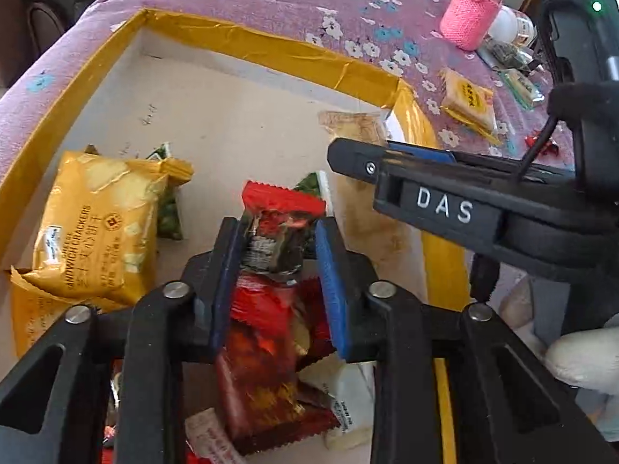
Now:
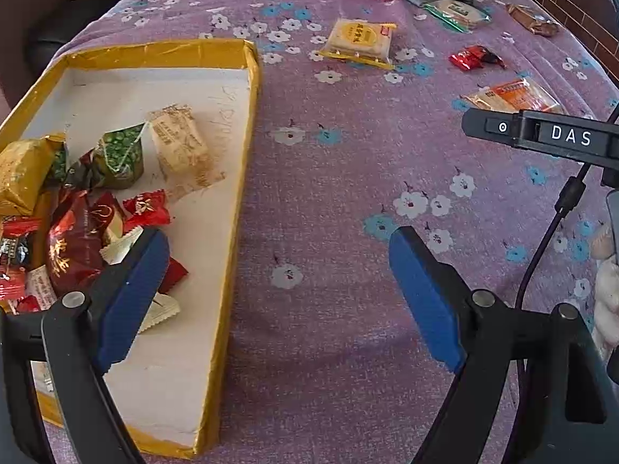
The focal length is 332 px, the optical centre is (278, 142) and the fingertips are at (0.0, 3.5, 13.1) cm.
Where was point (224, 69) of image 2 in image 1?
[362, 101]
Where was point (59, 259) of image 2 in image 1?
[252, 401]
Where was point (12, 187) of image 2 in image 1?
[121, 275]
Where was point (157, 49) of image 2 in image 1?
[289, 49]
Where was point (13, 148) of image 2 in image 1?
[99, 181]
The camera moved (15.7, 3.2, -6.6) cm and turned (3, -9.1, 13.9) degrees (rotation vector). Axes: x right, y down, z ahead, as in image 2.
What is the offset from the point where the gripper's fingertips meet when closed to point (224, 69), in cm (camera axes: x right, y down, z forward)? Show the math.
Same point in image 1: (362, 101)
Lens distortion: small
With the camera's turn undone = (362, 101) rotated by (-3, 9.1, -13.9) degrees = (409, 90)
Disparity in x = 409 − 224 = 185 px
Pixels from centre = 409 − 278 = 131 px
Depth = (focal length × move right − pixels from centre × move ahead) / disparity = (332 × 15.7 − 131 × (-6.6)) / 185 = (5212.4 − (-864.6)) / 185 = 6077 / 185 = 32.8 cm
Right of the camera ≈ -5.6 cm
Down from the camera ≈ -7.4 cm
Offset = (right, down, depth) − fingertips = (-5.6, -7.4, 32.8) − (0.0, 3.5, 13.1) = (-5.6, -10.9, 19.7) cm
Between the fingers? no
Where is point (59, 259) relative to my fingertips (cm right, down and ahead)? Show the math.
Same point in image 1: (252, 401)
Lens distortion: too large to triangulate
Depth ≈ 15.2 cm
Right of the camera ≈ -12.7 cm
Down from the camera ≈ 6.8 cm
Offset = (right, down, depth) − fingertips = (-12.7, 6.8, 15.2) − (0.0, 3.5, 13.1) = (-12.7, 3.3, 2.1) cm
Between the fingers? no
